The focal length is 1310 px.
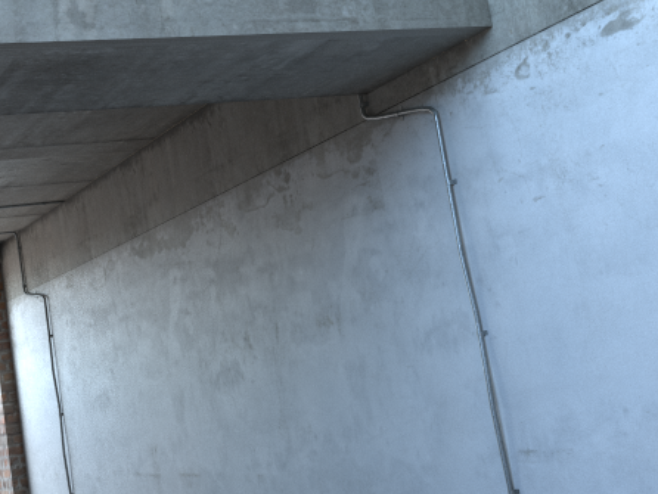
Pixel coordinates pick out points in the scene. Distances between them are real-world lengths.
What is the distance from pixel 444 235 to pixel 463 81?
0.74m

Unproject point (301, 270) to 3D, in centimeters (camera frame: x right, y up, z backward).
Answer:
(-16, -13, -752)

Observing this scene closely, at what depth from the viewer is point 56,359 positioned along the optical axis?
1164 cm

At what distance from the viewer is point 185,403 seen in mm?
9179

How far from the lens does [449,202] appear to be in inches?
242

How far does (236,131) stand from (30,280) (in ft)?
15.7

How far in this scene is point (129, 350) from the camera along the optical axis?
10041 mm

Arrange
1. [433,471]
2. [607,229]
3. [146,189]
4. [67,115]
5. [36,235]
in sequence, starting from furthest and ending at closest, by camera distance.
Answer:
1. [36,235]
2. [146,189]
3. [67,115]
4. [433,471]
5. [607,229]

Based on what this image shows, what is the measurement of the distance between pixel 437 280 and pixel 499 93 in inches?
40.6

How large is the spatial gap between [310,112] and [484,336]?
180cm

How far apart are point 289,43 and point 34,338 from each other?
7.43 meters

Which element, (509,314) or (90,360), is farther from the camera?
(90,360)

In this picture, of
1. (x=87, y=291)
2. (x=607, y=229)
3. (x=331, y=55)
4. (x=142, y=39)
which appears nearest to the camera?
(x=142, y=39)

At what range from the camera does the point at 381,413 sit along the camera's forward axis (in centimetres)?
694

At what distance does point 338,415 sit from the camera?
7.33 m

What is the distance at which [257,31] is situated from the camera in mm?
5210

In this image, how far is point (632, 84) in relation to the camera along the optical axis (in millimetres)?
5107

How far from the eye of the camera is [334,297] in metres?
7.23

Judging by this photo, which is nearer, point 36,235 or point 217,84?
point 217,84

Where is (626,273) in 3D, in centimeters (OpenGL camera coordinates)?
(114, -9, -526)

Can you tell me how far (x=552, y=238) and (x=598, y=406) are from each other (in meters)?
0.70

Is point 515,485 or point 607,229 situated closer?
point 607,229

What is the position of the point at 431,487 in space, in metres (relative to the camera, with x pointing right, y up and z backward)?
(0.49, -1.16, -6.61)
